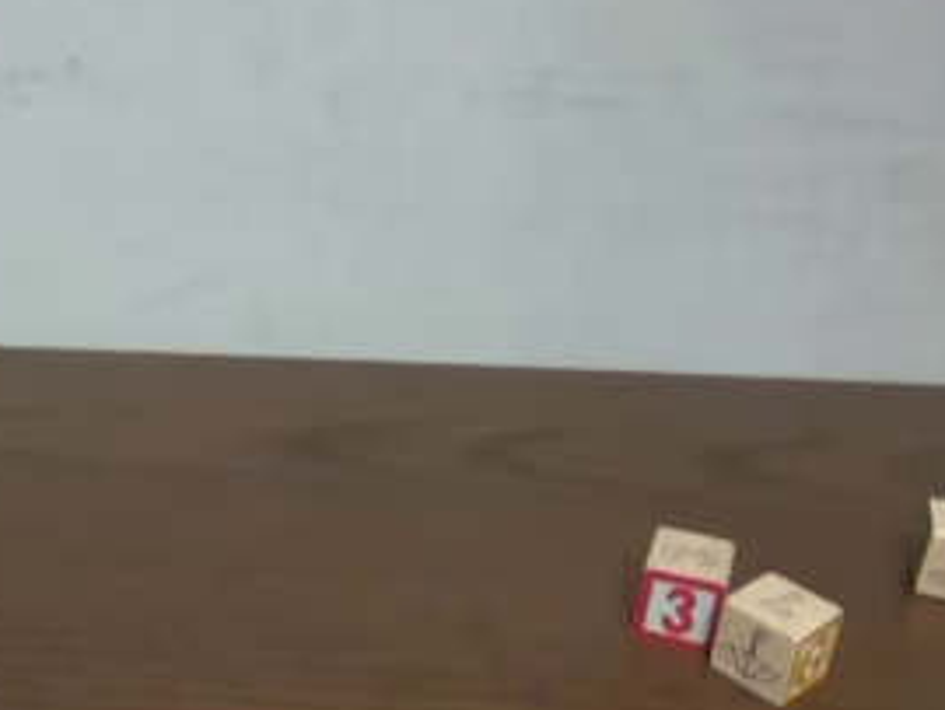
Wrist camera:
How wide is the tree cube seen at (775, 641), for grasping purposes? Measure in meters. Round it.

Approximately 0.04 m.

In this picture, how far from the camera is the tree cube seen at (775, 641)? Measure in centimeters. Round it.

I'd estimate 38 cm.

